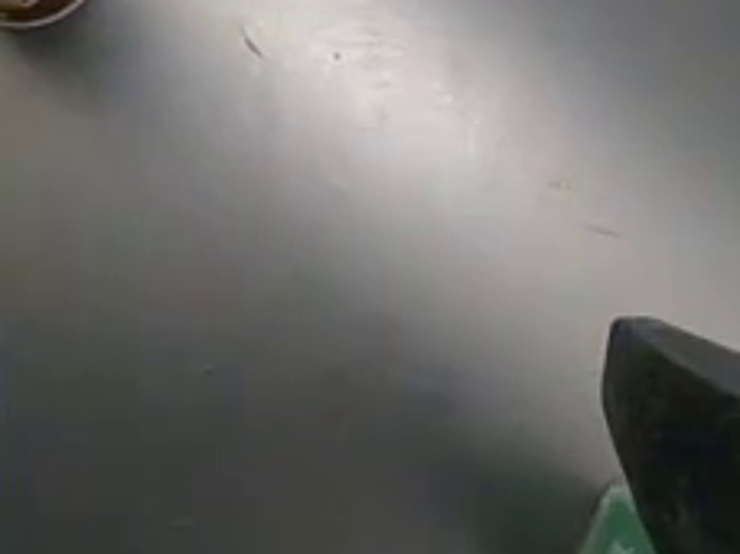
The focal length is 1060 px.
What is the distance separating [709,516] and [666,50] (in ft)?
0.73

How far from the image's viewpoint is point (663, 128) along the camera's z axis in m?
0.29

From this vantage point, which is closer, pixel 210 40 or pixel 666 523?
pixel 666 523

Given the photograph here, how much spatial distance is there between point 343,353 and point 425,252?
3.5 centimetres

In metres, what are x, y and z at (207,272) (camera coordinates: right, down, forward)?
(-0.045, -0.001, 0.289)

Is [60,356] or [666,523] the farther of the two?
[60,356]

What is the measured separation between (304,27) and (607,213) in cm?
9.6

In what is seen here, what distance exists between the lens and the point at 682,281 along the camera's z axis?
0.29 meters

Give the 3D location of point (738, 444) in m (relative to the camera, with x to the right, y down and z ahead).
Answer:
(0.029, 0.013, 0.091)

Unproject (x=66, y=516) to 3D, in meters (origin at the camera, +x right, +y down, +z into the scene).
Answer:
(-0.082, 0.065, 0.284)

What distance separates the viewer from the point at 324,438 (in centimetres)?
28.7

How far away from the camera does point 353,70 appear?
29.4cm

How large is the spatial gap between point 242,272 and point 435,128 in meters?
0.07

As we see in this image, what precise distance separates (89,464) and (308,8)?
14.0 centimetres

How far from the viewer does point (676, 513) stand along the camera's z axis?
101 mm

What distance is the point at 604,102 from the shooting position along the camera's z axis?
0.968 feet

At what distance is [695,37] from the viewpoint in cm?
29.7

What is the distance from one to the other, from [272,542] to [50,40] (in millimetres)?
152

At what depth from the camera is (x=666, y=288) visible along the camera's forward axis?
29.2 cm

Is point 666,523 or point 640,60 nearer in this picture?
point 666,523

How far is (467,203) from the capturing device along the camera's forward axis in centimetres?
29.2
